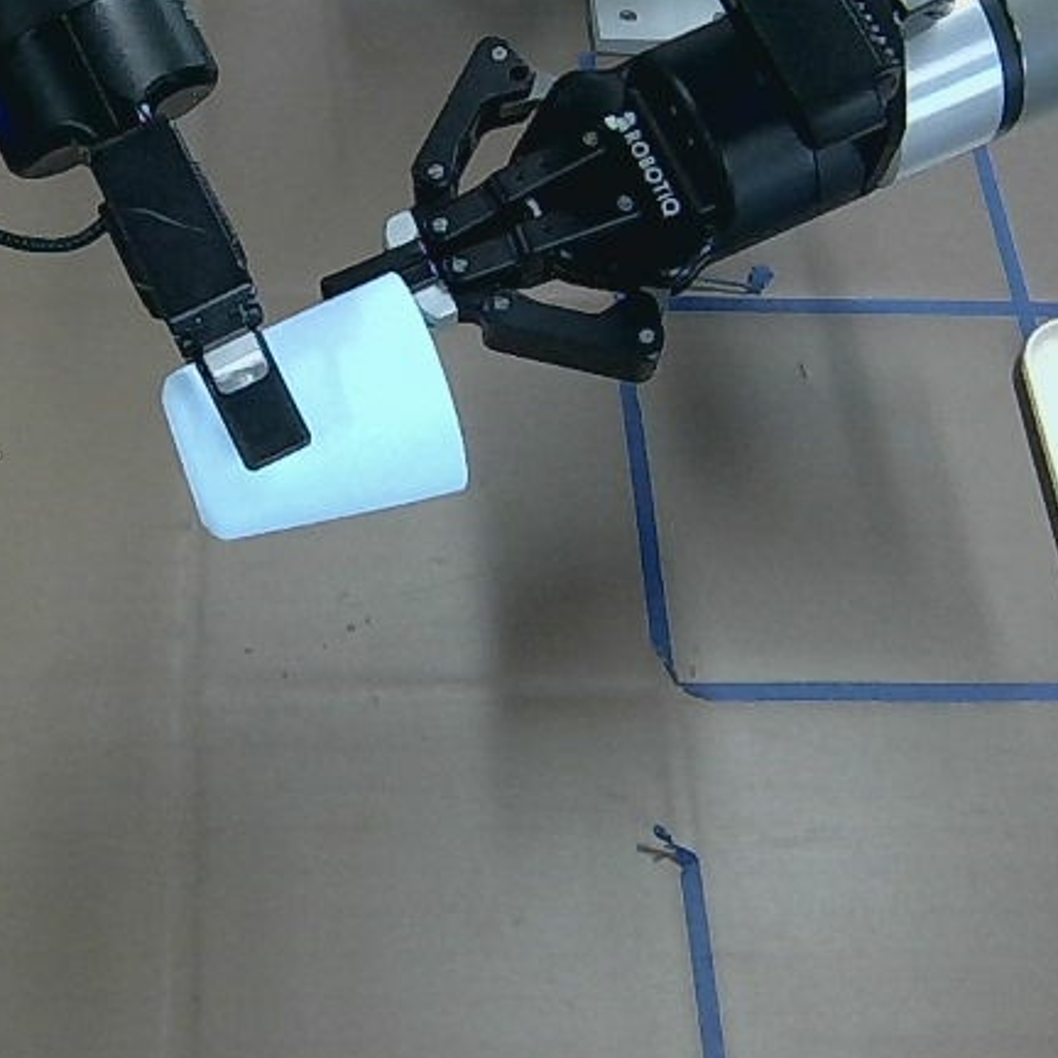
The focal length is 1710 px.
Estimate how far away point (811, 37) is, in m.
0.490
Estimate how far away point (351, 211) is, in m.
1.006
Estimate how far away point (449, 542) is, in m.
0.903
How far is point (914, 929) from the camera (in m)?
0.808
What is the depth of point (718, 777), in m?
0.845
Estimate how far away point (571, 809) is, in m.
0.835
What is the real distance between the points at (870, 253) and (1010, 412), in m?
0.125
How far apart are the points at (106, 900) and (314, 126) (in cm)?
48.1
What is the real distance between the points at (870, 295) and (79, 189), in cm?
46.6
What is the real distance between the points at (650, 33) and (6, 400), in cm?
46.9
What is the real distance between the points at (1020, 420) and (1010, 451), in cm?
2.1
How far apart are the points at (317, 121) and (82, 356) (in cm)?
21.7
